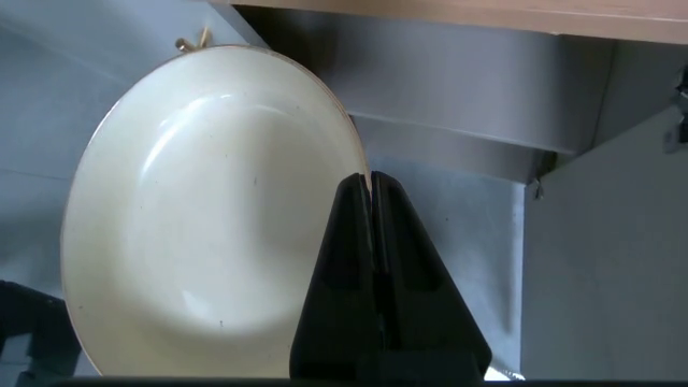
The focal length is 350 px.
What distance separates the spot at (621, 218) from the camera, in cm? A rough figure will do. 35 centimeters
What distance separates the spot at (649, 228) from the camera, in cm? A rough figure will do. 30 centimeters
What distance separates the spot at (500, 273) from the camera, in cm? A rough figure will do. 78 centimeters
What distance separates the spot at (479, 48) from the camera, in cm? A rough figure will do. 50 centimeters
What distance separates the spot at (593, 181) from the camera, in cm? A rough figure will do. 42 centimeters
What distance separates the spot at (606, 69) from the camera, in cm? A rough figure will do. 46 centimeters
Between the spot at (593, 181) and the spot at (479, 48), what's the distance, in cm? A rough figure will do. 24 centimeters
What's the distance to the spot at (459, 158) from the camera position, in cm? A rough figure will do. 76 centimeters
